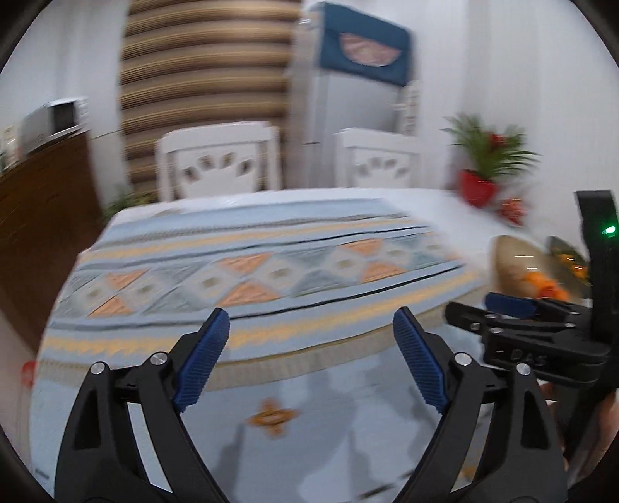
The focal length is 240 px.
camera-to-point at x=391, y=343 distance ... 0.255 meters
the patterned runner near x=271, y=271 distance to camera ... 0.339 meters
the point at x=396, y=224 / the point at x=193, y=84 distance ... 1.653 meters
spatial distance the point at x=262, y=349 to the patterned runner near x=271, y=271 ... 0.125 meters
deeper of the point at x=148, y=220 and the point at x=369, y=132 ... The point at x=369, y=132
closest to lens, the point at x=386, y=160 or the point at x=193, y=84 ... The point at x=386, y=160
